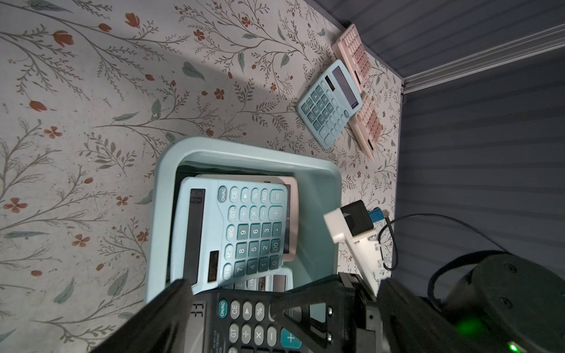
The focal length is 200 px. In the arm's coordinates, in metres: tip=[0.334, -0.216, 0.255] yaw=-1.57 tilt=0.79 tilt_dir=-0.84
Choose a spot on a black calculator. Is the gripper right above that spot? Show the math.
Black calculator: at (232, 325)
Spot straight below the gripper: (200, 229)
Error right in the picture ≈ 0.026 m
Error up in the picture ≈ -0.090 m
Picture right, in the arm's axes = (cos(yaw), sin(yaw)) = (cos(-1.57), sin(-1.57)) = (0.001, -1.000)
Picture up, in the arm's axes = (-sin(yaw), cos(yaw)) = (1.000, 0.001)
Move = error right × picture right + error up × picture up = 0.026 × (0.001, -1.000) + (-0.090) × (1.000, 0.001) = (-0.090, -0.026) m
New position = tip + move = (0.334, -0.216) + (-0.090, -0.026) = (0.244, -0.242) m
Distance to move = √((-0.090)² + (-0.026)²) = 0.094 m
Lined up (within 0.02 m)? 0.094 ≥ 0.02, so no
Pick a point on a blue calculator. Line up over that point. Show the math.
Blue calculator: at (330, 103)
Spot straight below the gripper: (200, 229)
Error right in the picture ≈ 0.283 m
Error up in the picture ≈ 0.206 m
Picture right, in the arm's axes = (cos(yaw), sin(yaw)) = (cos(-1.57), sin(-1.57)) = (0.001, -1.000)
Picture up, in the arm's axes = (-sin(yaw), cos(yaw)) = (1.000, 0.001)
Move = error right × picture right + error up × picture up = 0.283 × (0.001, -1.000) + 0.206 × (1.000, 0.001) = (0.206, -0.283) m
New position = tip + move = (0.334, -0.216) + (0.206, -0.283) = (0.540, -0.499) m
Distance to move = √(0.206² + (-0.283)²) = 0.350 m
Lined up before moving (within 0.02 m)? 0.350 ≥ 0.02, so no
